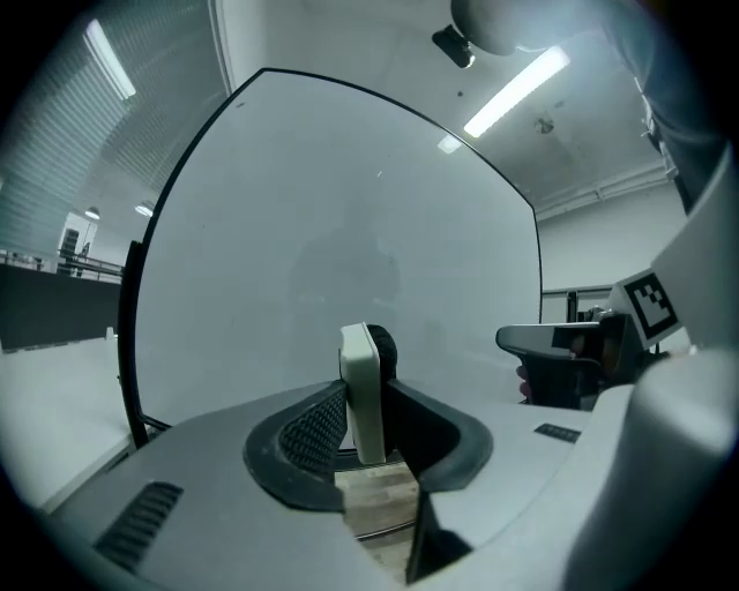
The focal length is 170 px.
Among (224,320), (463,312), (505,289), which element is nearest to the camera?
(224,320)

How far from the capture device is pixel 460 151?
398mm

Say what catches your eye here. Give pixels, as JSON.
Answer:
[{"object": "strip light", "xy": [514, 91]}]

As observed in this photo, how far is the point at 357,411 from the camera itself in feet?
0.312

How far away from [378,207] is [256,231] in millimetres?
208

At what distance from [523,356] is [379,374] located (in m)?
0.150

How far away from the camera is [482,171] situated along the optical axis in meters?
0.429

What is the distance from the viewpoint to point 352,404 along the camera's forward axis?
0.311 ft

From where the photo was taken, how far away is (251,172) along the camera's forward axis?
0.222m

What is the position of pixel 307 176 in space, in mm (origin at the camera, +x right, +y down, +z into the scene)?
(-103, -205, 255)

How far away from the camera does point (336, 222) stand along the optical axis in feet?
0.890

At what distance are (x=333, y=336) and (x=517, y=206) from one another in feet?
2.589

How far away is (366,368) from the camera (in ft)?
0.308

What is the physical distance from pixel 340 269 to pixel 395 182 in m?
0.214

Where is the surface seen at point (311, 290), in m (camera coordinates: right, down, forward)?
(-0.085, -0.008, 0.255)

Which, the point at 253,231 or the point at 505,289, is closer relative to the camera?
the point at 253,231

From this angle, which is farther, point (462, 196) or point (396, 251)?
point (462, 196)

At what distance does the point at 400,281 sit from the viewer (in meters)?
0.306
